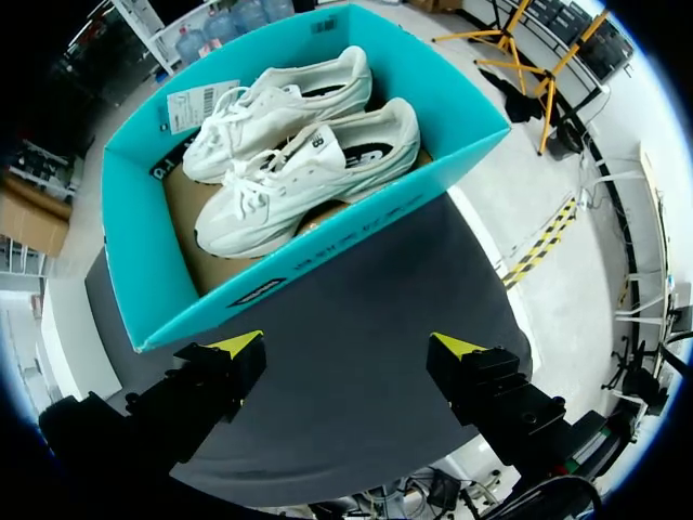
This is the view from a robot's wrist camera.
Input: Of the point at (x=369, y=86) and the point at (x=248, y=323), which is a longer way from the camera?
[A] the point at (x=369, y=86) [B] the point at (x=248, y=323)
Output: B
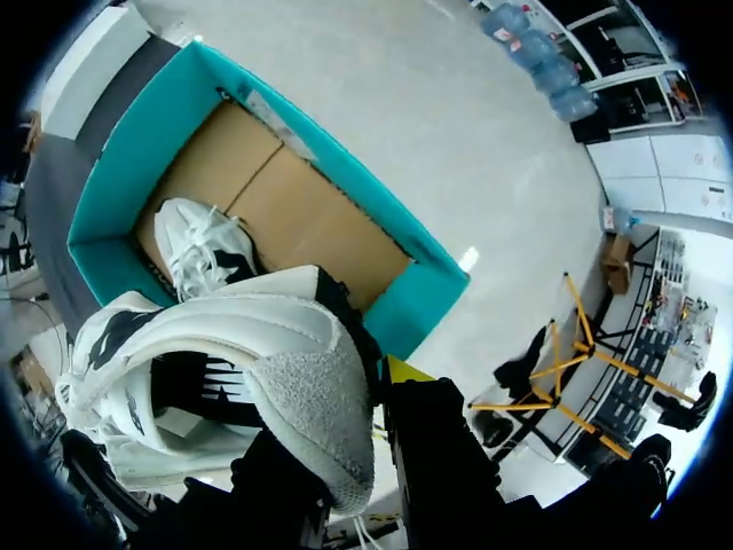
Input: Of the point at (x=502, y=320) and the point at (x=160, y=276), which is a longer way from the camera?
[A] the point at (x=160, y=276) [B] the point at (x=502, y=320)
Output: B
